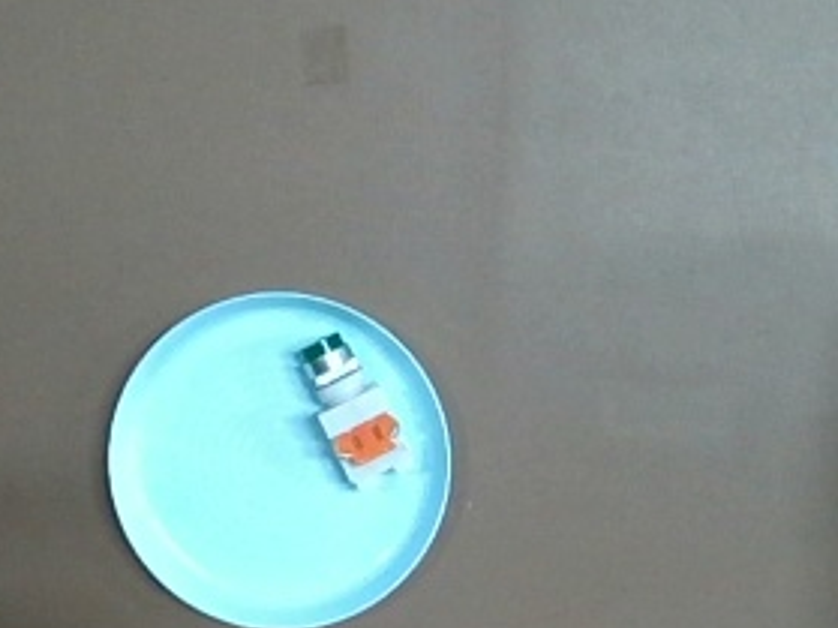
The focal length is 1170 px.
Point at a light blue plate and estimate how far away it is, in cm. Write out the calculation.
Location: (238, 506)
Opposite edges: (109, 461), (449, 461)
Apparent span = 449 - 109 = 340 px
Physical span ≈ 18.3 cm
Depth = focal length * physical span / apparent span = 1170 * 18.3 / 340 = 63.0 cm
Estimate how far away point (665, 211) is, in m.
0.60
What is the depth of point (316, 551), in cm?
63.9
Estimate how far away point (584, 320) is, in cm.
61.5
